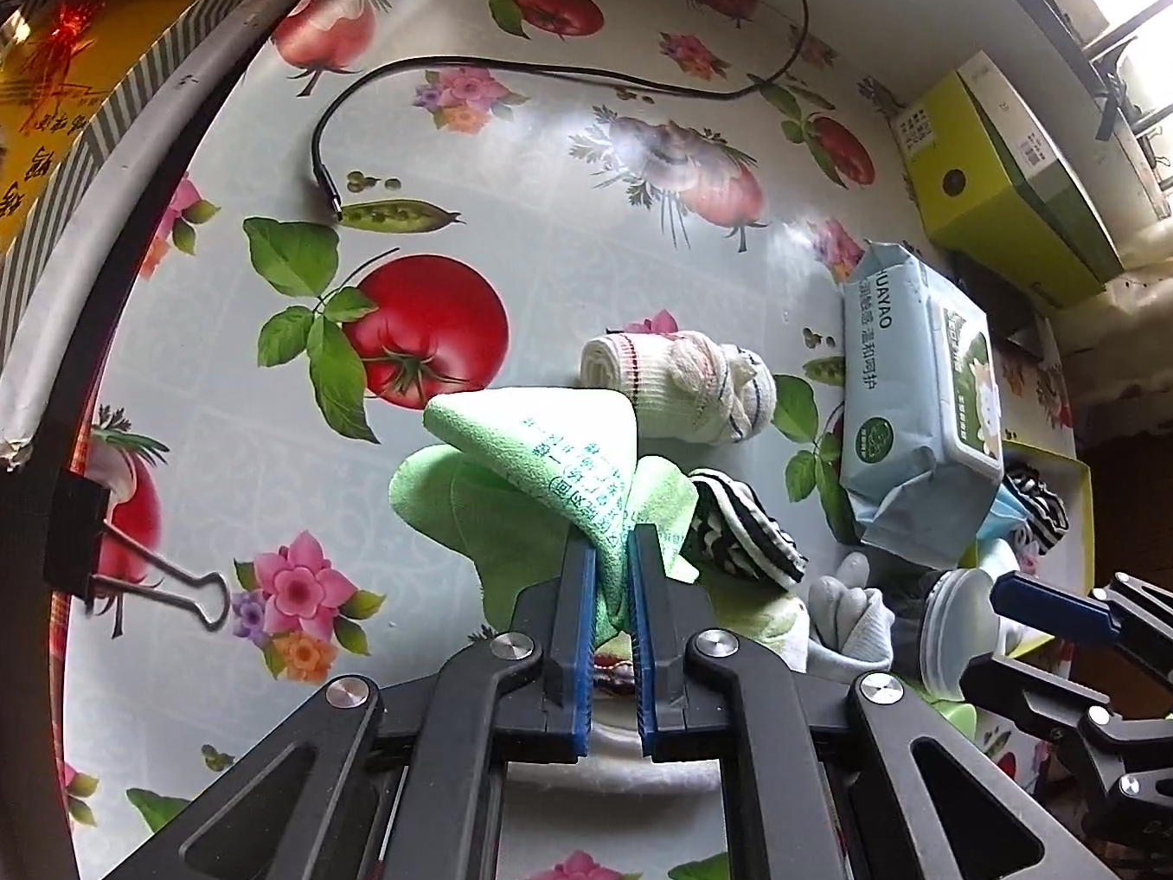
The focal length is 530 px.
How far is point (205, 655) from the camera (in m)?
0.142
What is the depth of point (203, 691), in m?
0.137
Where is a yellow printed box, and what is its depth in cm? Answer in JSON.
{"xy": [1000, 197], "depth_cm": 31.1}
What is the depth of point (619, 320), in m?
0.241
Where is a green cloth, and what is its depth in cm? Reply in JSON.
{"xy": [529, 459], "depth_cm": 11.8}
